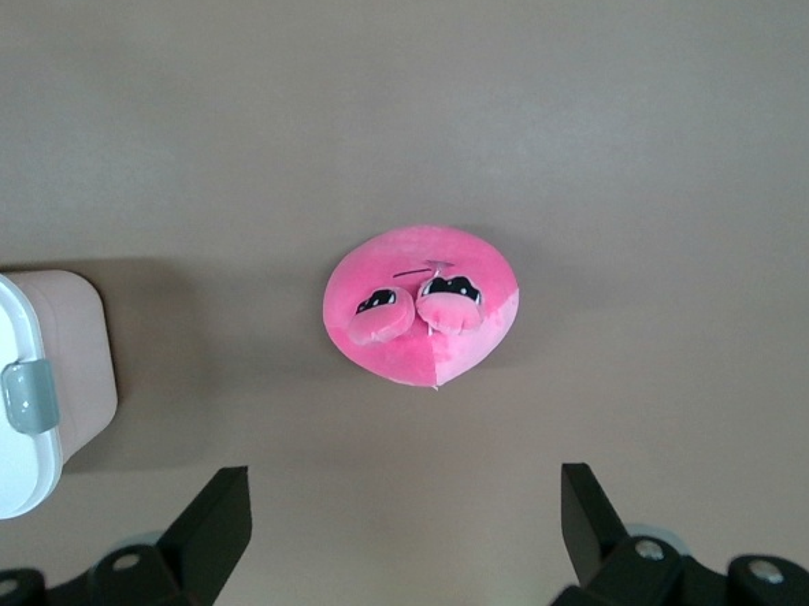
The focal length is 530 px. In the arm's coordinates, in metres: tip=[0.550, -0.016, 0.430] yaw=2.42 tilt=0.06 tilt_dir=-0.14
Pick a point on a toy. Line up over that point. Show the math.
Toy: at (420, 301)
Where the gripper would land: (440, 308)
Error right in the picture ≈ -0.015 m
Error up in the picture ≈ 0.004 m
Picture right, in the arm's axes = (cos(yaw), sin(yaw)) = (cos(2.42), sin(2.42)) = (-0.751, 0.661)
Picture up, in the arm's axes = (-sin(yaw), cos(yaw)) = (-0.661, -0.751)
Move = error right · picture right + error up · picture up = -0.015 · (-0.751, 0.661) + 0.004 · (-0.661, -0.751) = (0.009, -0.013) m
Goal = tip + move = (0.550, -0.016) + (0.009, -0.013) = (0.559, -0.029) m
Length of the move = √(0.009² + (-0.013)²) = 0.016 m
Already lined up (within 0.02 m)? 0.016 < 0.02, so yes
